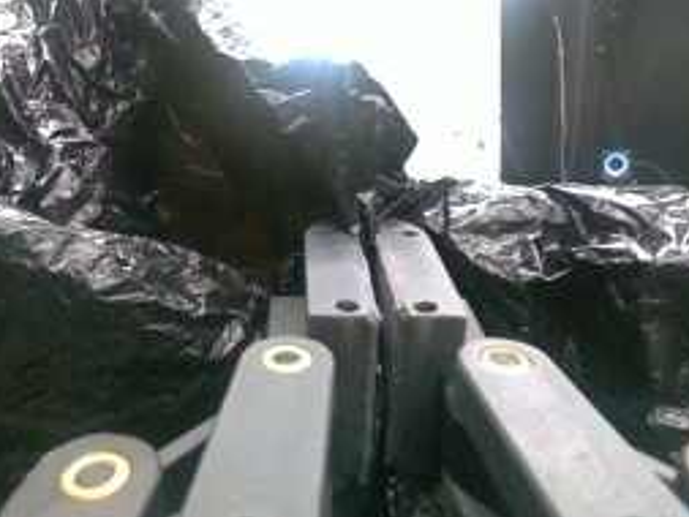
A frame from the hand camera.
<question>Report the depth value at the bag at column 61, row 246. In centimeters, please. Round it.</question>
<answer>11 cm</answer>
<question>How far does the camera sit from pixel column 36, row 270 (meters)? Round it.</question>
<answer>0.10 m</answer>
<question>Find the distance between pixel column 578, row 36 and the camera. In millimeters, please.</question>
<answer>1534 mm</answer>
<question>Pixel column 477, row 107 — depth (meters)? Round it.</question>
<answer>1.52 m</answer>
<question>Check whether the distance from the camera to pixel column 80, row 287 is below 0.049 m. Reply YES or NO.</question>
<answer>NO</answer>
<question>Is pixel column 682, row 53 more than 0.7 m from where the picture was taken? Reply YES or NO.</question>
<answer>YES</answer>
